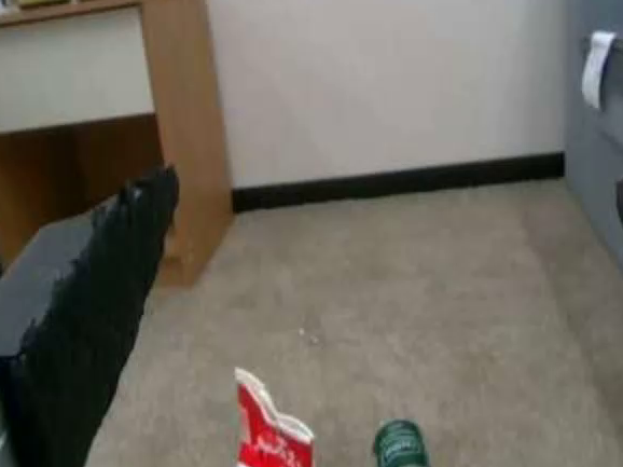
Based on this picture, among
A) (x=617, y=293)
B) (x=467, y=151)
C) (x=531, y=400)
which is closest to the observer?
(x=531, y=400)

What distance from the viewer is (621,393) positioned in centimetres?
66.0

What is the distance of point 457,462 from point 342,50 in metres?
0.818

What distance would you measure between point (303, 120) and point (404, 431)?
0.818 m

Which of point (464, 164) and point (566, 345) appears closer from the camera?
point (566, 345)

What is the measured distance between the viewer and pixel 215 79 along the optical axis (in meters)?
1.273

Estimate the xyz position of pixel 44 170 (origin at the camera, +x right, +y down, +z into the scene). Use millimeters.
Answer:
(-605, -109, 1232)

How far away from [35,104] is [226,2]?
1.516 ft

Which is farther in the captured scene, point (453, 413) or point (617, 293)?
point (617, 293)

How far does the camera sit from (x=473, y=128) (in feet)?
4.053

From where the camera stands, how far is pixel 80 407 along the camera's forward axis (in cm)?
9.0

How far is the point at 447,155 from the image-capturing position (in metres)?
1.262

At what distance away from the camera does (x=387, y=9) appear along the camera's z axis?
1.195 meters

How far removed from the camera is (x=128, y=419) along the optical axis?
2.590 ft

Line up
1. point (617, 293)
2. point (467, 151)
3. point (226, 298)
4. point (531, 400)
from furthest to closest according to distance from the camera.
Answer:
point (467, 151) > point (226, 298) > point (617, 293) > point (531, 400)

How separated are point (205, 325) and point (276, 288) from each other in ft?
0.477

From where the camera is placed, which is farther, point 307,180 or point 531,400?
point 307,180

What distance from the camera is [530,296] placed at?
2.837 ft

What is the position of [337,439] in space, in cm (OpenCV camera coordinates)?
(3.6, 19.8, 68.8)

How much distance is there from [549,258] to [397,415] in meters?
0.438

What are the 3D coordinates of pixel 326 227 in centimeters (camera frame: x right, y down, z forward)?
(3.6, -1.3, 121.2)

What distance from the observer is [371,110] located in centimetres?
126.2

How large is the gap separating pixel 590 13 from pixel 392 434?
2.603 ft
